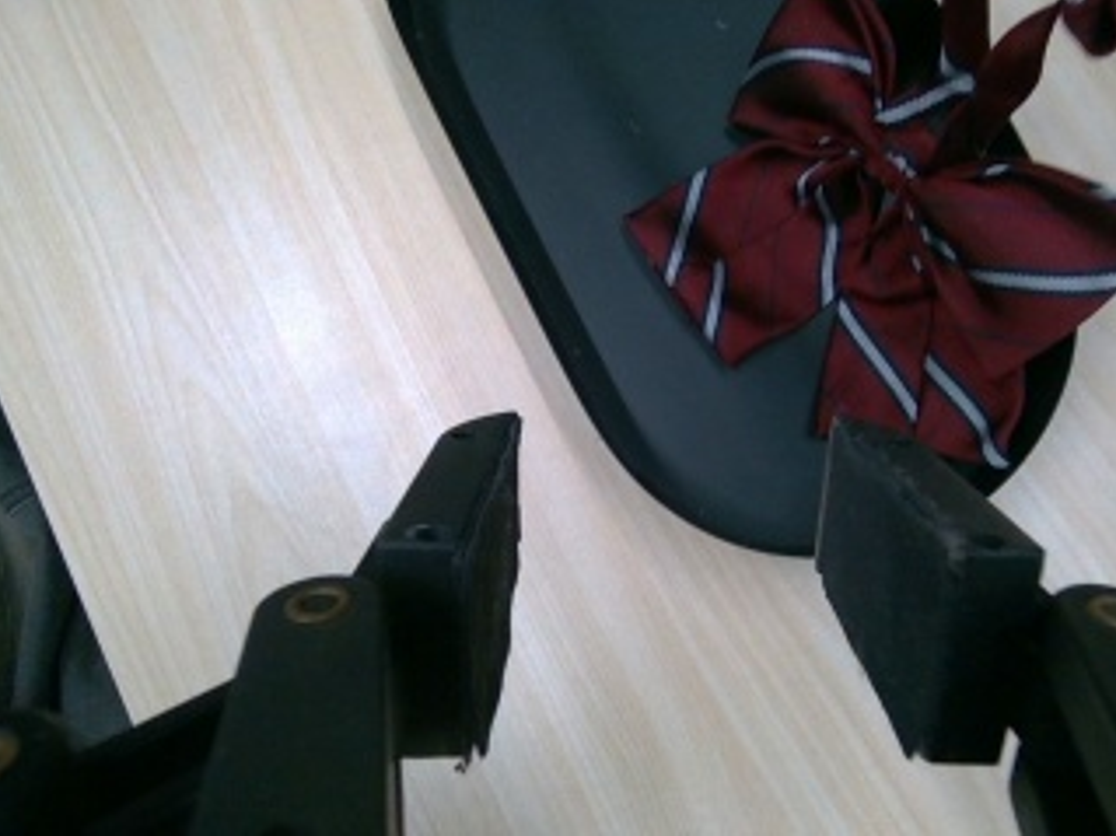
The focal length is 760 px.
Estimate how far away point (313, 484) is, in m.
0.269
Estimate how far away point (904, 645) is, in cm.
7.9
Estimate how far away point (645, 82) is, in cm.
26.9
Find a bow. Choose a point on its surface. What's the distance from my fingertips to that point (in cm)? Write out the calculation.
Where the fingertips would meet: pixel (657, 460), depth ≈ 11.2 cm
Bow: pixel (960, 250), depth ≈ 20.8 cm
Forward = object depth - fingertip depth = 20.8 - 11.2 = 9.6 cm
Right of the fingertips ≈ 9.1 cm
Down from the fingertips ≈ -5.2 cm
Straight-line distance = √(forward² + right² + down²) = √(9.6² + 9.1² + (-5.2)²) = 14.2 cm
